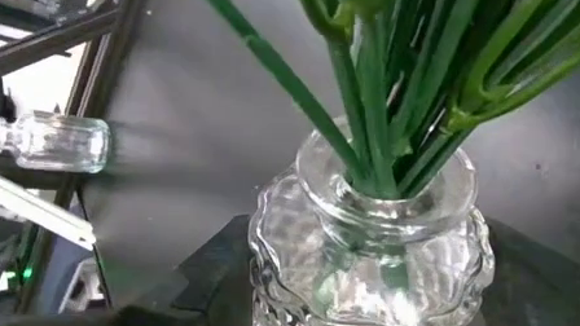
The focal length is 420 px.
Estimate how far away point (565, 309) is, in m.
0.067
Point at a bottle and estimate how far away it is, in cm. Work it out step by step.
Location: (56, 142)
Edge pixels: (48, 170), (53, 113)
Apparent span = √((53 - 48)² + (170 - 113)²) = 57 px
Real span ≈ 6.0 cm
Depth = focal length × real span / apparent span = 420 × 6.0 / 57 = 44.2 cm
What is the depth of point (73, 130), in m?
0.447
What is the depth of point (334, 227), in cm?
8.8
